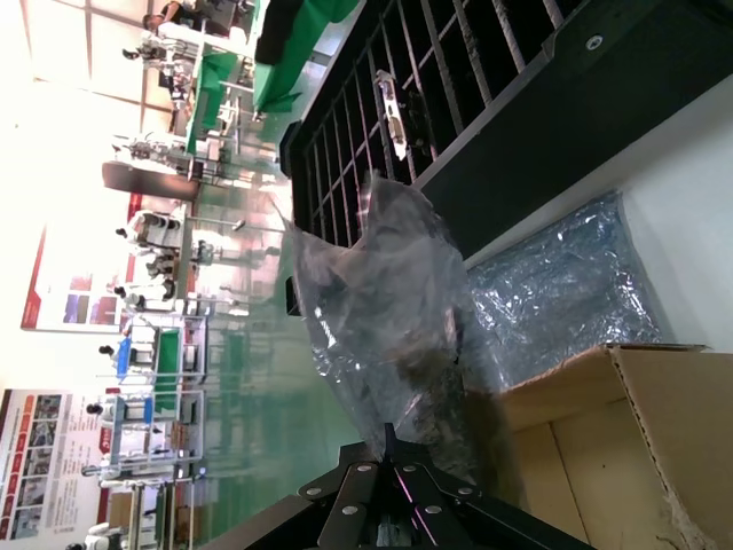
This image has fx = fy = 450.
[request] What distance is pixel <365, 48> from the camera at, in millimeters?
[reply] 633 millimeters
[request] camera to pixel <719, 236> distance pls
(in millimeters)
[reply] 334 millimeters
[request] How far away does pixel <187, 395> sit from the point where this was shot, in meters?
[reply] 6.287 meters
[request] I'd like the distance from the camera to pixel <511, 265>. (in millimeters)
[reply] 502 millimeters
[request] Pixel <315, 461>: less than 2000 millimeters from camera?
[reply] No
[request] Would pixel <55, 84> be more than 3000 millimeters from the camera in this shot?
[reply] Yes
